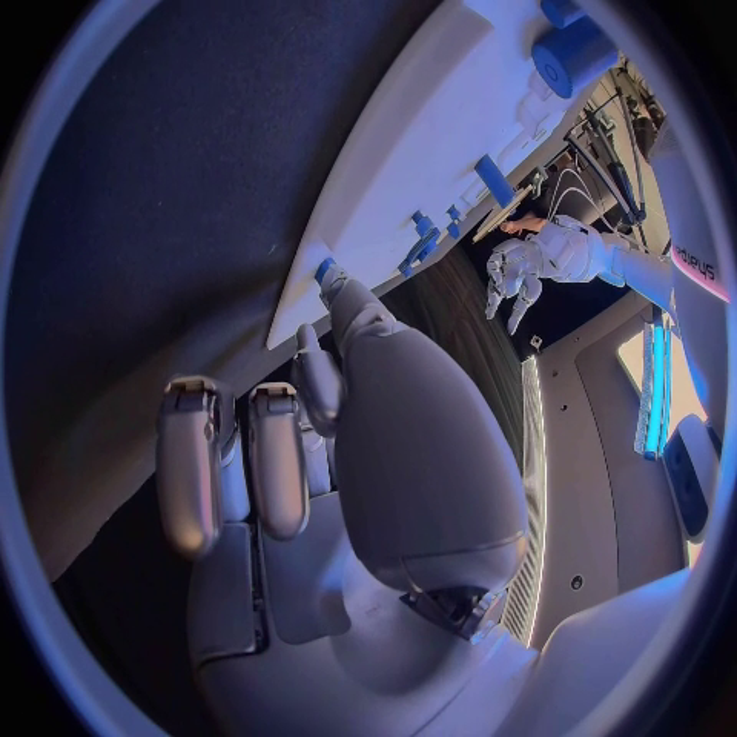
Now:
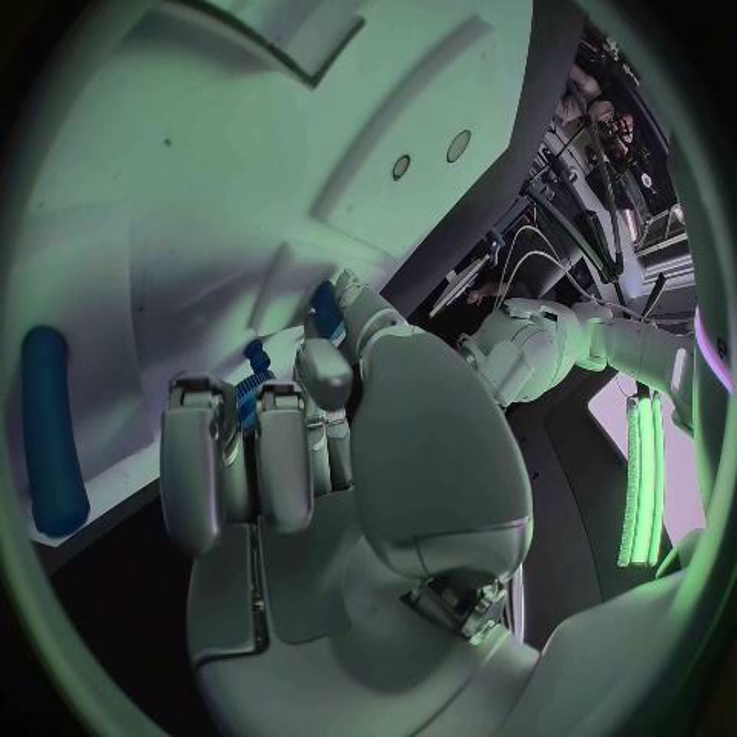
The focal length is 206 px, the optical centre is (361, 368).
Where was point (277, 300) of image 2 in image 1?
[473, 192]
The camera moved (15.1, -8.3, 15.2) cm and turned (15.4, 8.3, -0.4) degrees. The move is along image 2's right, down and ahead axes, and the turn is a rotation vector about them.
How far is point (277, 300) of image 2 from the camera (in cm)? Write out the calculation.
In image 1: (473, 192)
Lens distortion: too large to triangulate
Depth ≈ 10.4 cm
